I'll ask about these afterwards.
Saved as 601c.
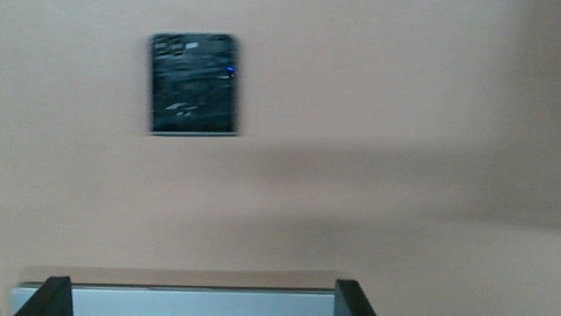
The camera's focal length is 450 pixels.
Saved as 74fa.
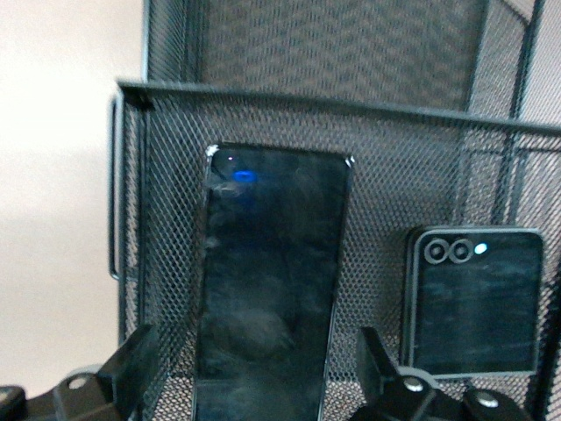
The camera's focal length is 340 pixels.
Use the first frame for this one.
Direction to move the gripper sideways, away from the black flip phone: right.
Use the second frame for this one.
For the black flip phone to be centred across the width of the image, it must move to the left.
